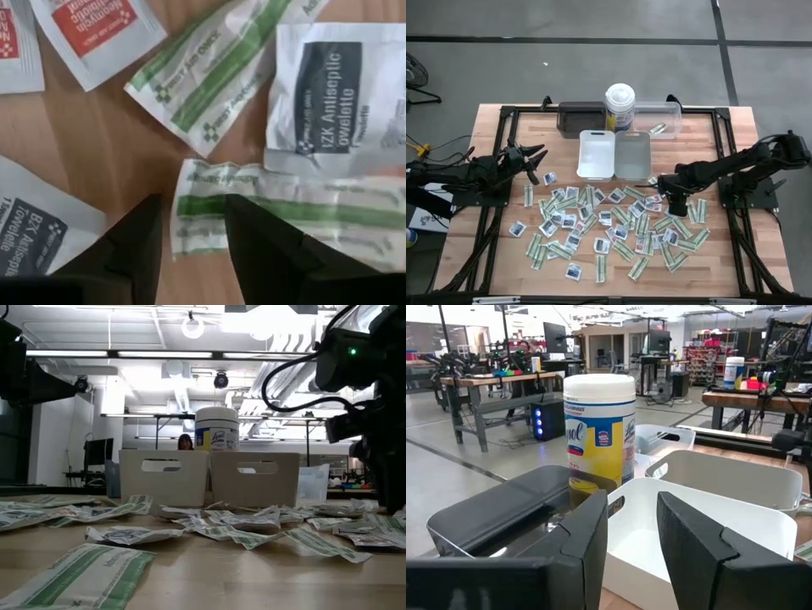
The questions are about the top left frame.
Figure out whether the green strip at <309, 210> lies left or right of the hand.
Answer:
Confirmed: right.
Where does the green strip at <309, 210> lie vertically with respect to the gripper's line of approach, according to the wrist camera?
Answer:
Shift 0.5 cm down to line up.
